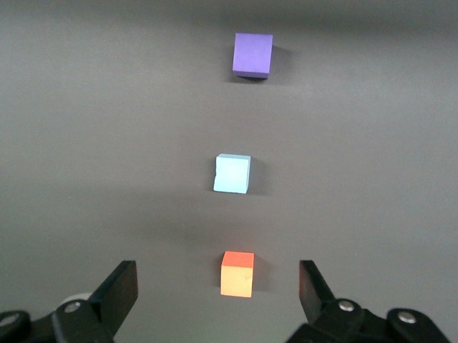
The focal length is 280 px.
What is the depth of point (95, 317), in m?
0.108
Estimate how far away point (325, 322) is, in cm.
9.7
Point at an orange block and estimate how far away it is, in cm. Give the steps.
Position in the image: (237, 264)
Edges: (235, 296), (238, 252)
Apparent size = √((238 − 235)² + (296 − 252)²) = 44 px
Real size ≈ 8.4 cm
Distance = focal length × real size ÷ apparent size = 280 × 8.4 ÷ 44 = 53.5 cm
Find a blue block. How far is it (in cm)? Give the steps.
Position in the image: (232, 167)
Edges: (230, 191), (233, 155)
Apparent size = √((233 − 230)² + (191 − 155)²) = 36 px
Real size ≈ 6.5 cm
Distance = focal length × real size ÷ apparent size = 280 × 6.5 ÷ 36 = 50.6 cm
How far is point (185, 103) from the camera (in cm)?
53.8
